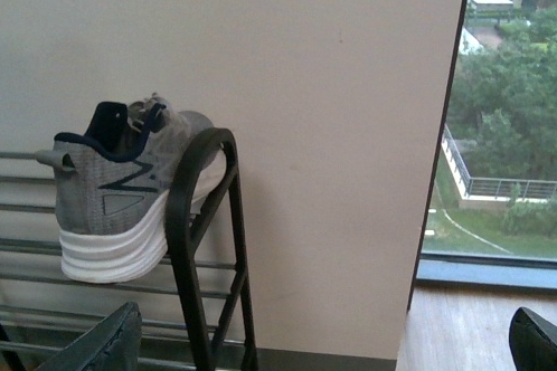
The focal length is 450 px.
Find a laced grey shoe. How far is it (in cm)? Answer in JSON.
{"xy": [114, 171], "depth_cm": 34.6}
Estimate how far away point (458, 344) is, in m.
0.957
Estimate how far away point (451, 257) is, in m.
1.157
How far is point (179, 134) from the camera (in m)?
0.387
